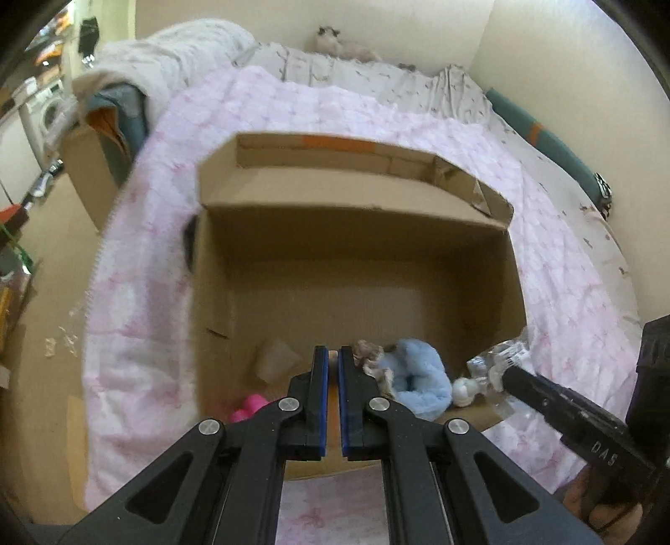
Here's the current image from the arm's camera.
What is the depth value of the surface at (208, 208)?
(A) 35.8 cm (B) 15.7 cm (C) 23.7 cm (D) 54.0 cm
B
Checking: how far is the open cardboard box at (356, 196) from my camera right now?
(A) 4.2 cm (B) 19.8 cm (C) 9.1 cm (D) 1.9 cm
B
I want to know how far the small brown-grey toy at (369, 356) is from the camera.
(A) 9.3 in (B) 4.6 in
A
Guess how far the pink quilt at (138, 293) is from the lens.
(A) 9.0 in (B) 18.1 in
A
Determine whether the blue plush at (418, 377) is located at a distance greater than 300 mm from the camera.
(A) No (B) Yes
A
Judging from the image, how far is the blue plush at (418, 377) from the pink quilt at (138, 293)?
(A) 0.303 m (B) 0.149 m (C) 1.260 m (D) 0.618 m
A
